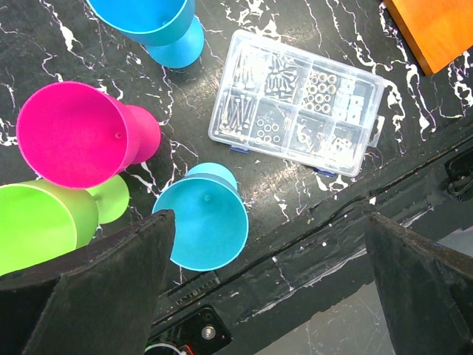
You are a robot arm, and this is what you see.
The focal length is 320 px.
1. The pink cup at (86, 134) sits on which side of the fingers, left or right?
left
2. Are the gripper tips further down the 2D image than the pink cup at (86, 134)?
yes
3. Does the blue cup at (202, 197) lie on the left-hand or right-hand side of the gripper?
left
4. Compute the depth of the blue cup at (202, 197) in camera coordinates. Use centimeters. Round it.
about 35 centimetres
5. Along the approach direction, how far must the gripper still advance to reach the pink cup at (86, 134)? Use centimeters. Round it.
about 16 centimetres
